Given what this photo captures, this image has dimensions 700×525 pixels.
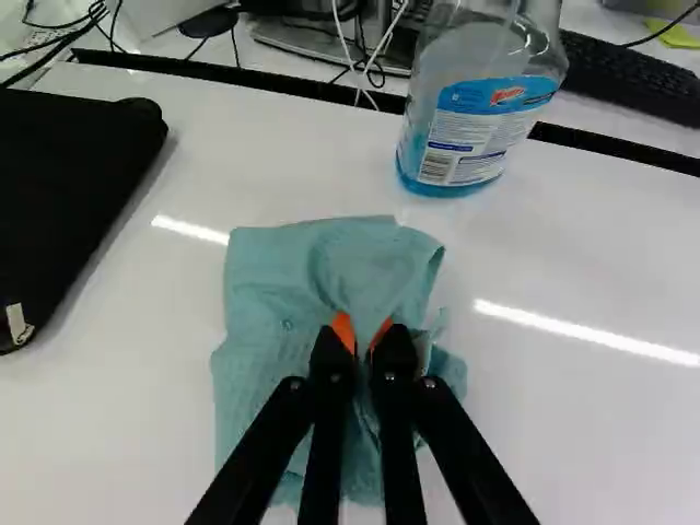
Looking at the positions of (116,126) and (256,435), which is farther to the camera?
(116,126)

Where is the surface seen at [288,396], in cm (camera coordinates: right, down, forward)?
(-3.2, 5.6, 11.7)

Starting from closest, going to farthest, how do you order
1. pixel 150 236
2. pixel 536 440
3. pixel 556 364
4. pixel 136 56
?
pixel 536 440 < pixel 556 364 < pixel 150 236 < pixel 136 56

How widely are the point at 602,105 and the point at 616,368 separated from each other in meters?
0.338

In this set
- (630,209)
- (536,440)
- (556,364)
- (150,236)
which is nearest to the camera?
(536,440)

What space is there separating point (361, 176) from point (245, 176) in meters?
0.126

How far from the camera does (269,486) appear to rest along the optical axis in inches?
3.89

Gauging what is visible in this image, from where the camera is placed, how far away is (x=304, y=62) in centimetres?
34.7

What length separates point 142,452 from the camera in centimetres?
18.5

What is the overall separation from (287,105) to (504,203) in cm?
28.3

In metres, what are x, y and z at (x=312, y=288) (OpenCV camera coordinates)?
(-0.037, 0.012, 0.201)

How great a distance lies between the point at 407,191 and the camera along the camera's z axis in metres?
0.280

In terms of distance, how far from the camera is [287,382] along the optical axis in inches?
4.86

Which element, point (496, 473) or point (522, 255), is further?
point (522, 255)

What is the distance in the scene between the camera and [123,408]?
0.644ft

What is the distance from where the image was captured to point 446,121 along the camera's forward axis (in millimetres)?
198

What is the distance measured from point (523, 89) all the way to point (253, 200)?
9.73 inches

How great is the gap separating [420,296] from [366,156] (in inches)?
7.15

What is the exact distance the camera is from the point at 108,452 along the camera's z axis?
184mm

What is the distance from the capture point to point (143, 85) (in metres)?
0.333

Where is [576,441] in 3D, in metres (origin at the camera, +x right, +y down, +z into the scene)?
(0.165, 0.129, 0.194)

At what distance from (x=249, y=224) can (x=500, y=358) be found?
0.851ft

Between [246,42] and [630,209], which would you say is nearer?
[630,209]
